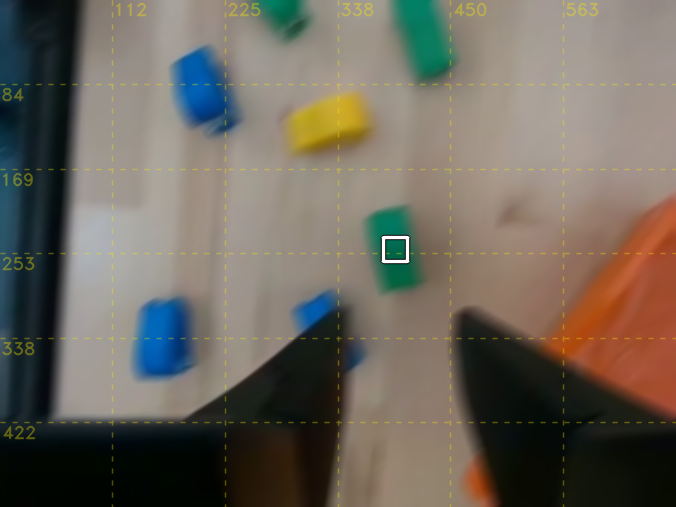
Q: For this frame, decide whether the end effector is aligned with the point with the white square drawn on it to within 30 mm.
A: yes
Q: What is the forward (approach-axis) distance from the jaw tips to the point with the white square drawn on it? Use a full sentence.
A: Counting only the direction the gripper points, the point with the white square drawn on it is ahead of the jaw tips by 96 mm.
